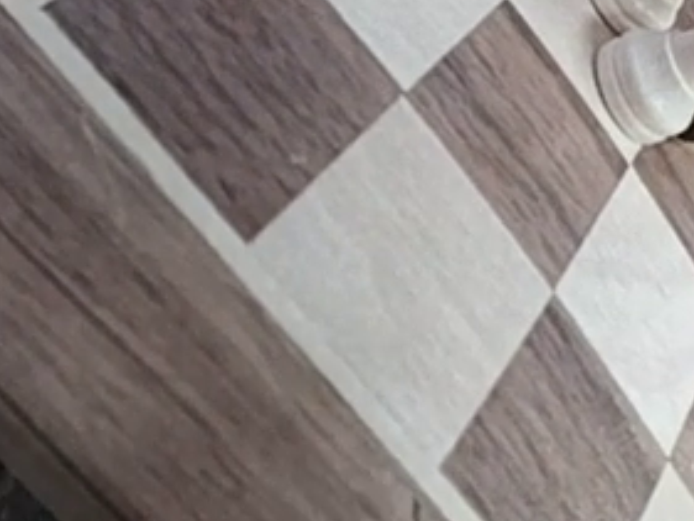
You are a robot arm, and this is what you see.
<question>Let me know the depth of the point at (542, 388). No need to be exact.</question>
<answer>About 0.11 m</answer>
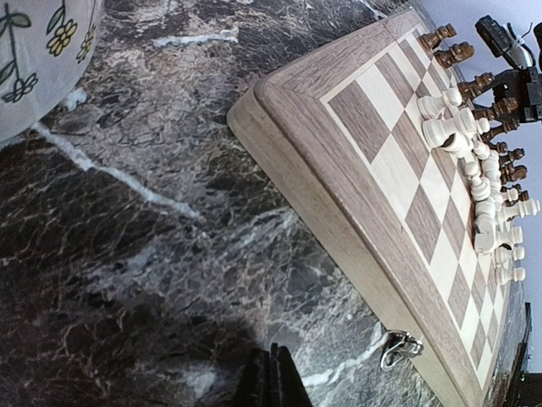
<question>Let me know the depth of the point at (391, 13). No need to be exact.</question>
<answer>About 0.26 m</answer>
